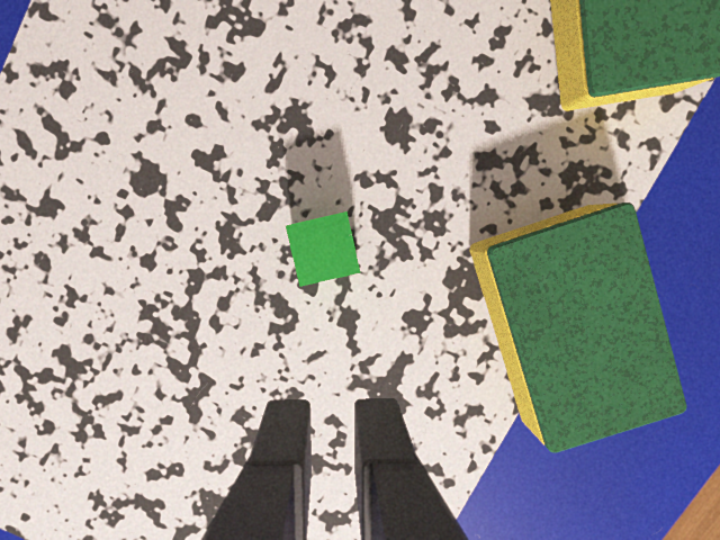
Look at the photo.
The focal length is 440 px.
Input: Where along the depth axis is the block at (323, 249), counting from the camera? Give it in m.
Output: 0.214 m
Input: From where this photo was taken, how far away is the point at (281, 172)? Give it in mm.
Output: 239 mm
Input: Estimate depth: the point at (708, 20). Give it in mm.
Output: 210 mm
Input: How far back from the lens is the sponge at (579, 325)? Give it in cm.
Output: 22.0 cm
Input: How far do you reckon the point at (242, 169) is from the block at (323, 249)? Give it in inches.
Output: 2.7 in
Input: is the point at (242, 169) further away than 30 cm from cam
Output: No
